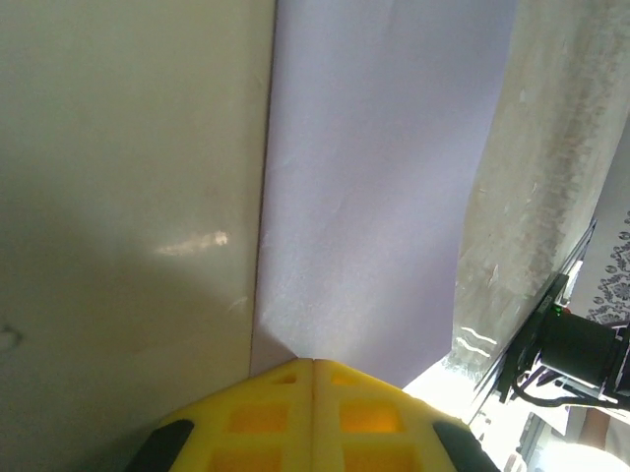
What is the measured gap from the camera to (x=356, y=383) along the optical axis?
7.9 cm

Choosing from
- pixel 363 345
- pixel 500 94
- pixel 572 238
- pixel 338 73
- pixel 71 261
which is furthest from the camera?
pixel 572 238

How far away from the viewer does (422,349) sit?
0.157 metres

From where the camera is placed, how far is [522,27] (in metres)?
0.130

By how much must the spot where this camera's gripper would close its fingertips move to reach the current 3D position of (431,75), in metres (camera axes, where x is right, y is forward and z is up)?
(0.030, 0.002, 0.075)

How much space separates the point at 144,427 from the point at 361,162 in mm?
65

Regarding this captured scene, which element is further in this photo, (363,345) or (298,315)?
(363,345)

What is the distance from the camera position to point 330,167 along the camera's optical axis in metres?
0.078

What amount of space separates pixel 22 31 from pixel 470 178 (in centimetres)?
13.0

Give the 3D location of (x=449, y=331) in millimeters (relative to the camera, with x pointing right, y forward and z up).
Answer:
(65, 177, -42)

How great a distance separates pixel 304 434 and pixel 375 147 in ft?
0.197

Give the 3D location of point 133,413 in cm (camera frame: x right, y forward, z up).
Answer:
(-2.8, 6.1, -2.7)

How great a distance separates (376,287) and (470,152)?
0.058m

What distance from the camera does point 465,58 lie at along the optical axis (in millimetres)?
106

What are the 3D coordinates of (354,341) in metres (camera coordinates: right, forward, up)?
(0.013, 0.109, -0.029)

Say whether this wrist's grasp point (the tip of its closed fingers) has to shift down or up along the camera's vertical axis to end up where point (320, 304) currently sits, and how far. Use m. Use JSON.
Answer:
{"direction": "up", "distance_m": 0.019}

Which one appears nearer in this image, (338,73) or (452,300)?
(338,73)

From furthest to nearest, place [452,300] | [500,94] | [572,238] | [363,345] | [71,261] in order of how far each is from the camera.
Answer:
[572,238]
[452,300]
[500,94]
[363,345]
[71,261]

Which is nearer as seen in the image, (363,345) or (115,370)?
(115,370)

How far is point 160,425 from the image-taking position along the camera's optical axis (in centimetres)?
6.5

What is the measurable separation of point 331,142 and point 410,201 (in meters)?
0.041

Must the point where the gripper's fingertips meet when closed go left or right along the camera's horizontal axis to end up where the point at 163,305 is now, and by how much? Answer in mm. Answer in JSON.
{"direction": "left", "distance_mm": 23}

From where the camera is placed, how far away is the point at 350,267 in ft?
0.313

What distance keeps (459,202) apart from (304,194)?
8.1 cm

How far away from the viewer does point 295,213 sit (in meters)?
0.075

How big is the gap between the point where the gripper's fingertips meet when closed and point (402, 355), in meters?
0.058

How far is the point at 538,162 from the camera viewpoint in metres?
0.210
